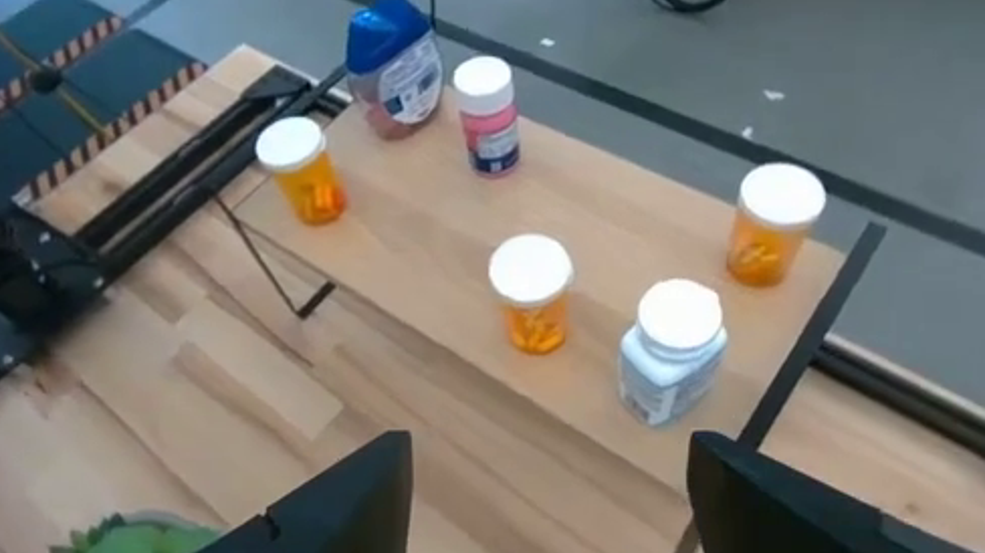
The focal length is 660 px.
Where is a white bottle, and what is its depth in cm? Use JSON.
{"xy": [677, 338], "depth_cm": 31.0}
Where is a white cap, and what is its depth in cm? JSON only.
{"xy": [529, 271], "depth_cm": 36.0}
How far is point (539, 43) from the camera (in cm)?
212.5
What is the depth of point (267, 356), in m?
0.613
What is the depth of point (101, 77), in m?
2.360
